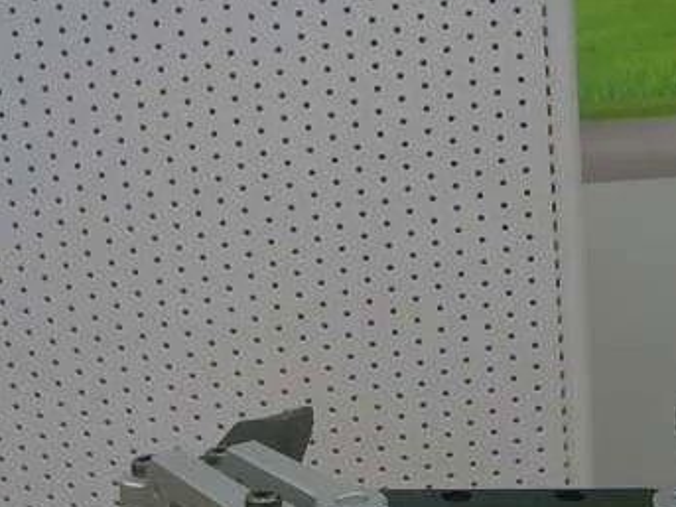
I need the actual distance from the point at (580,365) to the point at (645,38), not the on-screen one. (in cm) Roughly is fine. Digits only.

62

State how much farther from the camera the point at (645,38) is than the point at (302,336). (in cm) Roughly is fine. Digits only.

41

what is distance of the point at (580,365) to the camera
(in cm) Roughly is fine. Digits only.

57

